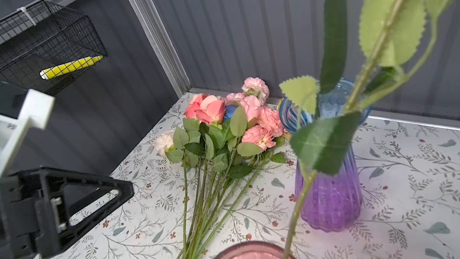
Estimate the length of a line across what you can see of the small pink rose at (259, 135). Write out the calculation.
Actual span ≈ 6.1 cm
Opposite edges: (246, 130), (274, 141)
Span in pixels = √((274 − 246)² + (141 − 130)²) = 30 px
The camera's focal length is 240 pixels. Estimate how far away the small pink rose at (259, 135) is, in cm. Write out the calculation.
Depth = focal length × actual span ÷ span in pixels = 240 × 6.1 ÷ 30 = 48.8 cm
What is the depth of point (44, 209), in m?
0.194
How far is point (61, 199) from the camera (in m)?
0.207
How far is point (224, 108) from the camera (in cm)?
55.1
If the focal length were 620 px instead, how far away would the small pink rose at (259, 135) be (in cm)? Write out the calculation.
Depth = focal length × actual span ÷ span in pixels = 620 × 6.1 ÷ 30 = 126.1 cm
